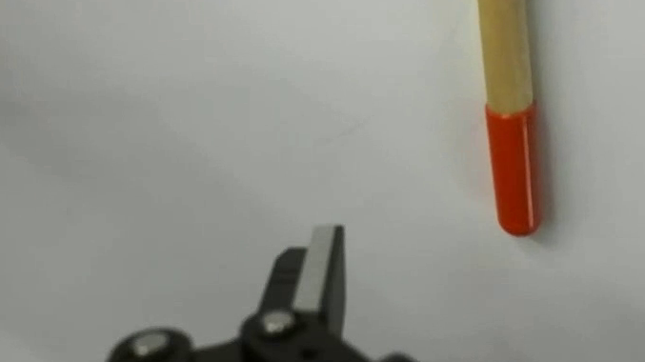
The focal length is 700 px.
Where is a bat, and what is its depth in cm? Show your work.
Pixel: (502, 18)
Endpoints: (479, 32), (527, 28)
Size in pixels = √((527 - 479)² + (32 - 28)²) = 48 px
True size ≈ 1.4 cm
Distance from the camera = focal length × true size / size in pixels = 700 × 1.4 / 48 = 20.4 cm
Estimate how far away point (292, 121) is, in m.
0.229
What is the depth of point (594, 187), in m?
0.236
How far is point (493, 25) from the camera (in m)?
0.197
